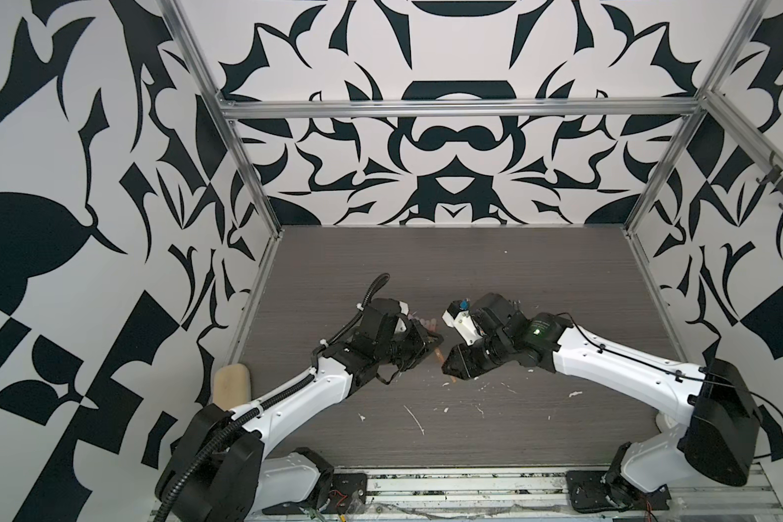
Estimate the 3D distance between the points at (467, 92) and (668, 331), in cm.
83.6
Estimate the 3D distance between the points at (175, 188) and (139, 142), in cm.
12.3
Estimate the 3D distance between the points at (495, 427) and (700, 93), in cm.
94.1
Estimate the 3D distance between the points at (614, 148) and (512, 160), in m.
0.286
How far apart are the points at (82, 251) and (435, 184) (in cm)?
81.7
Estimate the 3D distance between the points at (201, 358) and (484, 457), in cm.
70.1
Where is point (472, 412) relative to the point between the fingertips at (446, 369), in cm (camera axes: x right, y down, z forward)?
6.2, 12.4, 8.7
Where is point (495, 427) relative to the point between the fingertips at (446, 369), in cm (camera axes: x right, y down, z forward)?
11.1, 14.8, 6.6
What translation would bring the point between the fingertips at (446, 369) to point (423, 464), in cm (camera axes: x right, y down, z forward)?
-4.8, 20.3, 1.4
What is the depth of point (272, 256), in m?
1.206
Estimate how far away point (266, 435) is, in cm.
44.9
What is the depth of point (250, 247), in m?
1.122
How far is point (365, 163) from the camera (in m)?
1.100
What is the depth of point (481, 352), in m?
0.674
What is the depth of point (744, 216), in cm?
82.6
